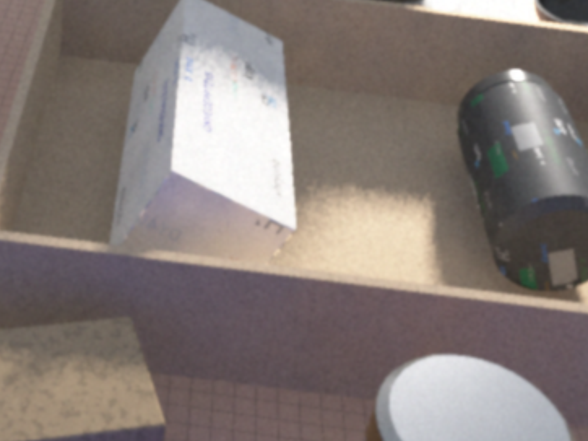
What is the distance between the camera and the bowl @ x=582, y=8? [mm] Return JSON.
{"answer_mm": 952}

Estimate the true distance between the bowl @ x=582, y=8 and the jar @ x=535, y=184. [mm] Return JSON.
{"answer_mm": 386}

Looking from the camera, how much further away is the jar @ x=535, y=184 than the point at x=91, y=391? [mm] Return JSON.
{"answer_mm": 167}

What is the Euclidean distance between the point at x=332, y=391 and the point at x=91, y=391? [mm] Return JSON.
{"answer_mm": 148}

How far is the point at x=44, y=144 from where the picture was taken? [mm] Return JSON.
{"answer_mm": 672}

